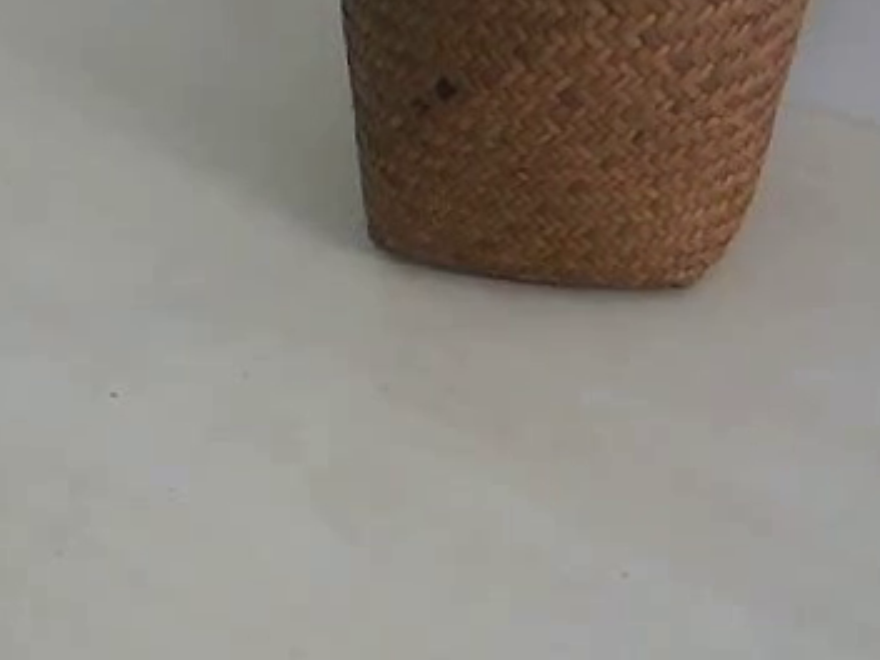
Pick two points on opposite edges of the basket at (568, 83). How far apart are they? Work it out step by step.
Actual size: about 18.8 cm
Edges: (353, 97), (781, 97)
Size in pixels = 781 - 353 = 428 px
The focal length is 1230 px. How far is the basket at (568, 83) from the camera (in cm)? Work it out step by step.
Distance from the camera = focal length * actual size / size in pixels = 1230 * 18.8 / 428 = 54.0 cm
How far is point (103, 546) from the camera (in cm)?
47.8
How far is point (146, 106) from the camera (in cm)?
73.4
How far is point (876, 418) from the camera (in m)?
0.51
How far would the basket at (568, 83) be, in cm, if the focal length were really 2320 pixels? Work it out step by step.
Distance from the camera = focal length * actual size / size in pixels = 2320 * 18.8 / 428 = 101.9 cm
